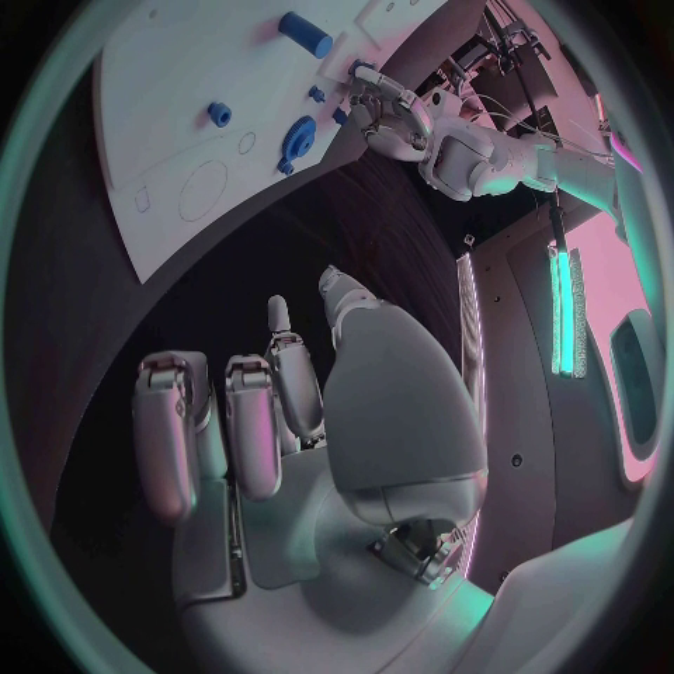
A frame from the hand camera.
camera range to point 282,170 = 24 centimeters.
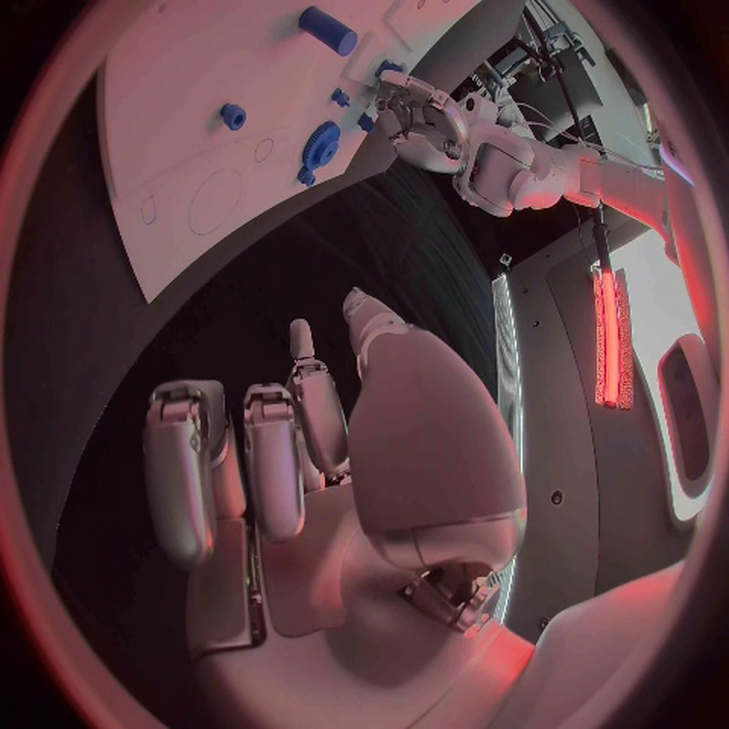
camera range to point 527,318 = 160 centimeters.
